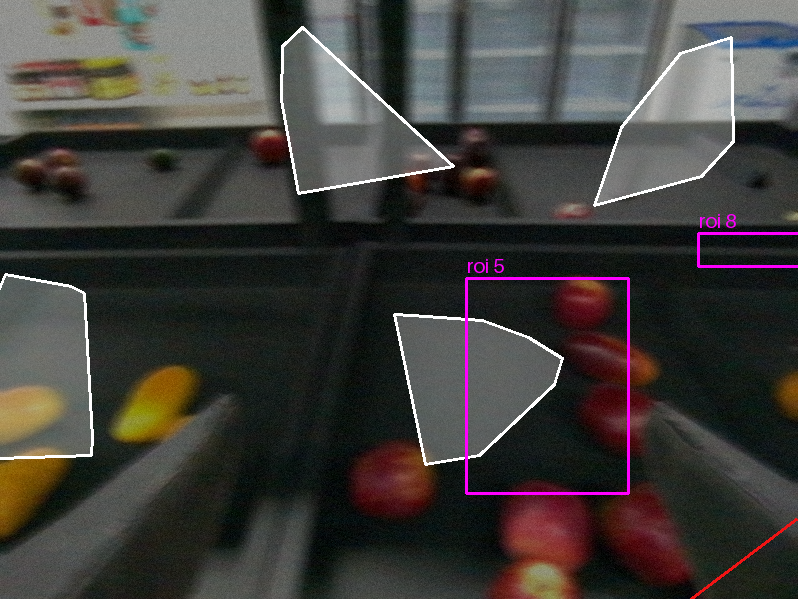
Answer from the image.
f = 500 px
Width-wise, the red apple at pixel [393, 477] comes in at 8.3 centimeters.
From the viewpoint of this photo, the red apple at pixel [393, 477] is 48.9 centimeters away.
